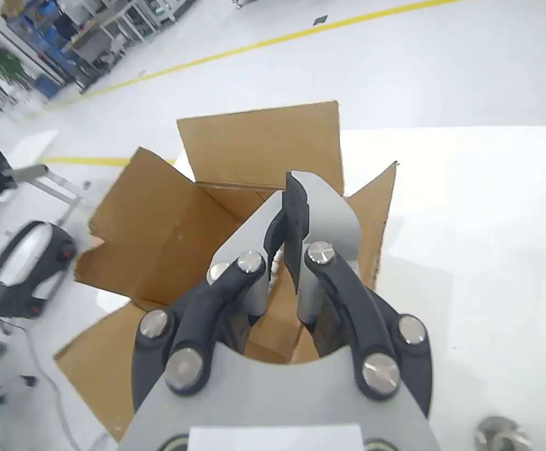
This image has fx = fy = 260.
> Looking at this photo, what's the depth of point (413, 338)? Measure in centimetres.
about 6.9 cm
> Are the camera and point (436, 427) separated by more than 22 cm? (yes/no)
yes
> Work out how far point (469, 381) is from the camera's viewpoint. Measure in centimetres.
about 32.7 cm
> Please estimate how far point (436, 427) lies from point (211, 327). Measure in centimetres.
about 40.9 cm
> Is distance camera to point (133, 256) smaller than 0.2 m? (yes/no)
no
